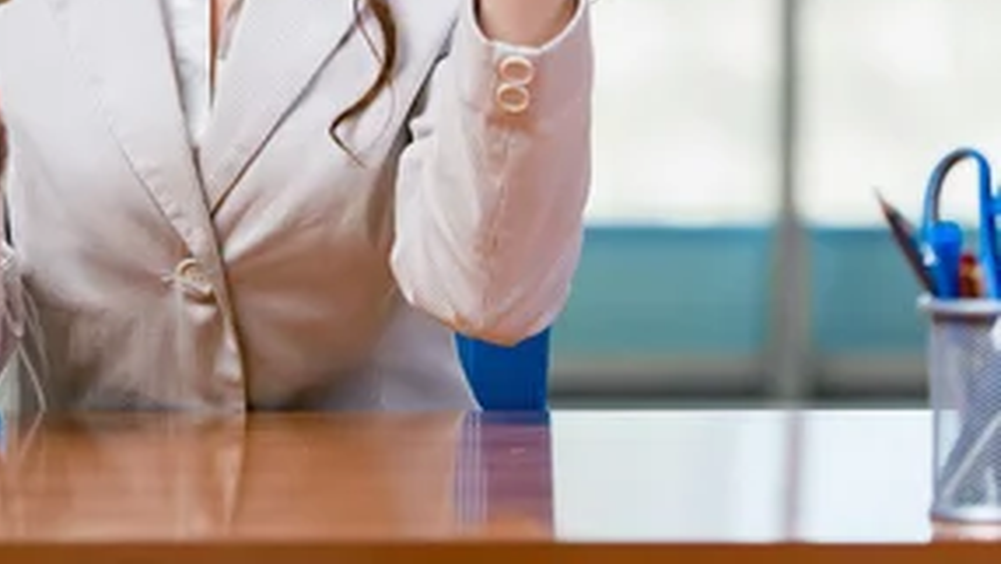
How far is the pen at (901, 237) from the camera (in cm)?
278.6
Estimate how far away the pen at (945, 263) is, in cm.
278.1
